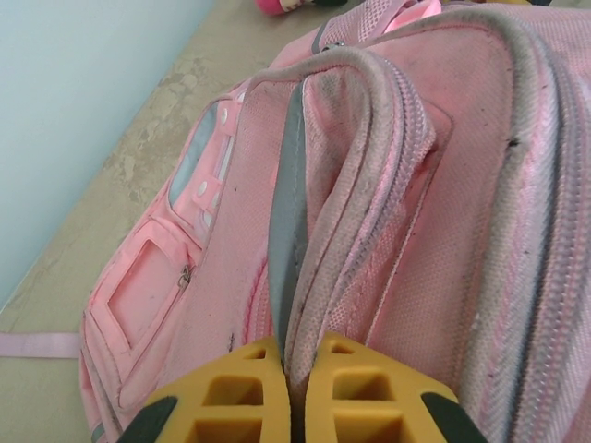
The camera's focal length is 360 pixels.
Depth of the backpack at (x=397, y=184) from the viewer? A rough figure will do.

approx. 8 cm

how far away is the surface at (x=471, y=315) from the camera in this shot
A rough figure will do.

approx. 8 cm

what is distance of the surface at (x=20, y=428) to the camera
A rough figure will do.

approx. 35 cm

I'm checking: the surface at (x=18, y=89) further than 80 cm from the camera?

no

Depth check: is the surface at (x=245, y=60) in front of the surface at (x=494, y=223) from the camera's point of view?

no

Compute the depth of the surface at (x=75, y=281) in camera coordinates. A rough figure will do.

approx. 43 cm

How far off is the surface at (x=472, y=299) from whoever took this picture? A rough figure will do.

approx. 8 cm

